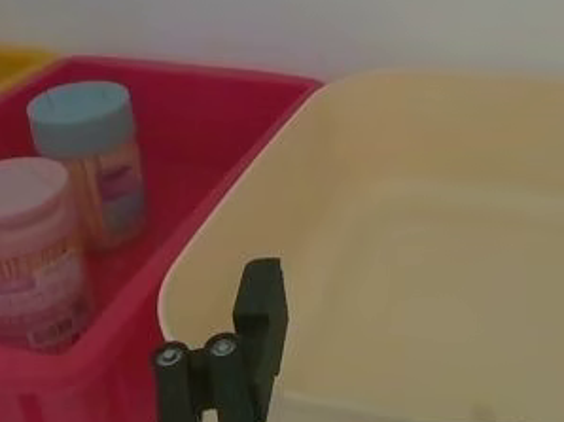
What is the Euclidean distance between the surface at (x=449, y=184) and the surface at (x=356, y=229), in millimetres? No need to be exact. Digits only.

65

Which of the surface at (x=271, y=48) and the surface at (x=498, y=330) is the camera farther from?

surface at (x=271, y=48)

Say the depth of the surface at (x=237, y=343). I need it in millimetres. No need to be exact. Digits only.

155

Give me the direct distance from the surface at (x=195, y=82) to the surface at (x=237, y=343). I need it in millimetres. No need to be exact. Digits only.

328

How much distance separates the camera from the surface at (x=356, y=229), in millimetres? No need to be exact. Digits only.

428

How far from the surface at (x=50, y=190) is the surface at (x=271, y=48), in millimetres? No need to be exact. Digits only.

190

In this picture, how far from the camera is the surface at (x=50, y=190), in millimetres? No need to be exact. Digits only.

331

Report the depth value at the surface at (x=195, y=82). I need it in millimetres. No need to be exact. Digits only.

463

